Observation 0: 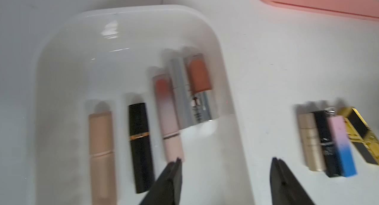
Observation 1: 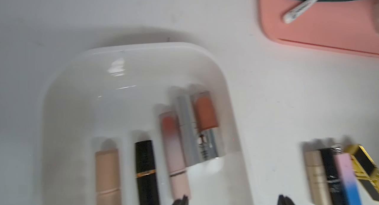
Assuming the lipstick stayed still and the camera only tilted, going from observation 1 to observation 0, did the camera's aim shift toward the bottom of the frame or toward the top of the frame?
Toward the bottom of the frame
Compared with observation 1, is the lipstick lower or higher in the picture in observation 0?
Higher
